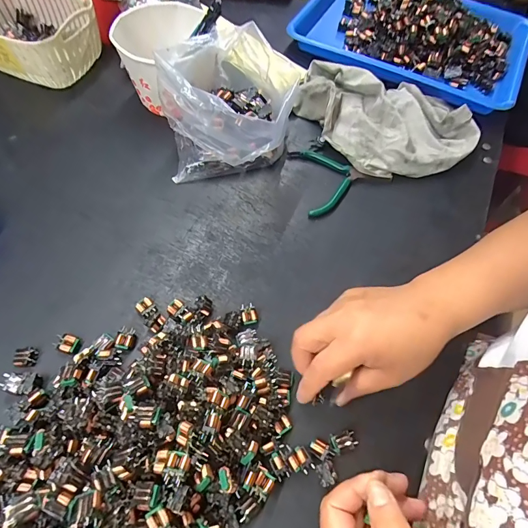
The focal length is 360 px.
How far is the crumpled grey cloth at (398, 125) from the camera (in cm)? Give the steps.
Endpoints: (296, 96), (472, 151)
Real size ~ 23.1 cm
Apparent size = sqrt((472 - 296)**2 + (151 - 96)**2) = 184 px
Distance = focal length * real size / apparent size = 360 * 23.1 / 184 = 45.2 cm
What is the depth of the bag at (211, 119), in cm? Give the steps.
Endpoints: (160, 103), (302, 75)
Real size ~ 16.2 cm
Apparent size = sqrt((302 - 160)**2 + (103 - 75)**2) = 145 px
Distance = focal length * real size / apparent size = 360 * 16.2 / 145 = 40.2 cm
